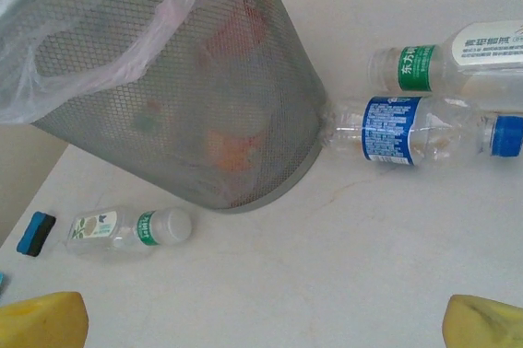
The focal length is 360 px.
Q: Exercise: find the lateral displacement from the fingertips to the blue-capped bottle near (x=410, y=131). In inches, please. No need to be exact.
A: right: 5
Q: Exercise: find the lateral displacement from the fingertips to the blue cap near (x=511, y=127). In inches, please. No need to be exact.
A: right: 7
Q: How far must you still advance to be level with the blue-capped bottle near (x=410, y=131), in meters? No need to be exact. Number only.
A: 0.20
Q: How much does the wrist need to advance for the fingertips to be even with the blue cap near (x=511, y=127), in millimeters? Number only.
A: 180
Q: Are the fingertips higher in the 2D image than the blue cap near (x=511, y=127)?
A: no
